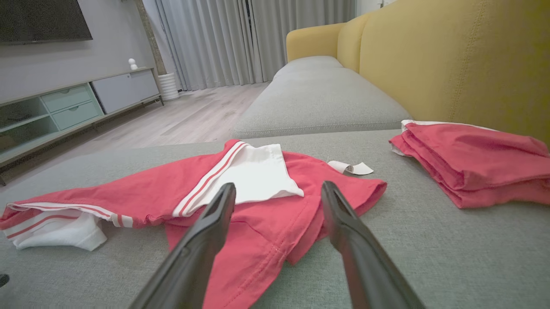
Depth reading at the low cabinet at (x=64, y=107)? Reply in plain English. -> It's roughly 1.673 m from the lens.
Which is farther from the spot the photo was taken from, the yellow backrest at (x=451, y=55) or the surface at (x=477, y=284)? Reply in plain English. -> The yellow backrest at (x=451, y=55).
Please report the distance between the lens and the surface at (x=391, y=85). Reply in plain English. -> The depth is 0.803 m.
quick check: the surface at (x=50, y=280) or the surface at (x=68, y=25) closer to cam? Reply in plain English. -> Closer: the surface at (x=50, y=280)
